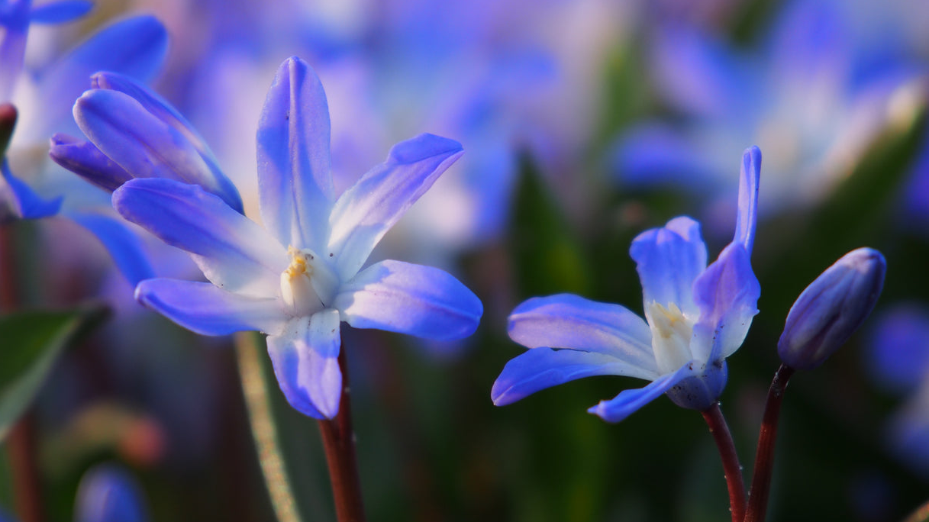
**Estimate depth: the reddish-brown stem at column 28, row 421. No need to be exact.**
17 centimetres

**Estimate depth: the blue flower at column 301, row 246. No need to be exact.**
12 centimetres

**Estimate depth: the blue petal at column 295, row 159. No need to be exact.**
12 centimetres

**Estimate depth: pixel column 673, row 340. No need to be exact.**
12 centimetres

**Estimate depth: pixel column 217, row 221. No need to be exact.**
12 centimetres

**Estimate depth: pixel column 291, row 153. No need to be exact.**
12 centimetres

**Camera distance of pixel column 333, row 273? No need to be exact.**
12 centimetres

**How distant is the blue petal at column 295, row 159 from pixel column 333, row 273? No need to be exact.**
1 centimetre

